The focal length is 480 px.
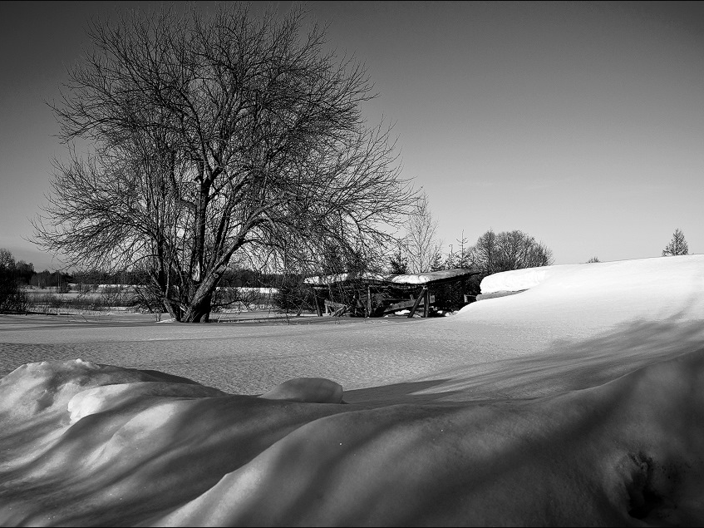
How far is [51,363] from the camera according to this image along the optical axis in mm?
1884

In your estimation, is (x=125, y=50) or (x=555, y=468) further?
(x=125, y=50)

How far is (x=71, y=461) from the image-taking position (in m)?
1.24

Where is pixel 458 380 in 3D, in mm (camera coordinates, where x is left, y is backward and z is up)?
(-542, -2496, -594)

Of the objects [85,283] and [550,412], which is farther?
[85,283]

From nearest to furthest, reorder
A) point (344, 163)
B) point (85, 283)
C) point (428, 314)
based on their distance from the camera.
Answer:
point (344, 163), point (85, 283), point (428, 314)

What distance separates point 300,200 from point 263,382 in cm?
483

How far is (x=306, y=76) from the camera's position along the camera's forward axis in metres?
7.92

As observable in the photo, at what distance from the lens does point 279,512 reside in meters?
0.80

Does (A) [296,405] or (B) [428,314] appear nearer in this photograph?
(A) [296,405]

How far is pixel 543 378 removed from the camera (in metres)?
2.11

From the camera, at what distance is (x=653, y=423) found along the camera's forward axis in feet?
3.13

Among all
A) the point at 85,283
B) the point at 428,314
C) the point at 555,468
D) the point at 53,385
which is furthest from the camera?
the point at 428,314

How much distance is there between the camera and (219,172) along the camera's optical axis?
26.6ft

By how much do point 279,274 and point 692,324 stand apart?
688cm

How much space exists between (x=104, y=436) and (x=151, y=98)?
290 inches

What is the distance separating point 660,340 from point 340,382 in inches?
61.4

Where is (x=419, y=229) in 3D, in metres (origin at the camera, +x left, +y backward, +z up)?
(-2.84, -20.65, 1.45)

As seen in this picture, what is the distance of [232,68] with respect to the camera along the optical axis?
7.68m

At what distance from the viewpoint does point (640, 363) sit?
1924 mm

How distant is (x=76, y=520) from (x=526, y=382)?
66.9 inches

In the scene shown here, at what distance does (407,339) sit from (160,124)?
18.5 feet

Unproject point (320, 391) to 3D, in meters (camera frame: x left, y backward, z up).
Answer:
(0.11, -1.74, -0.46)
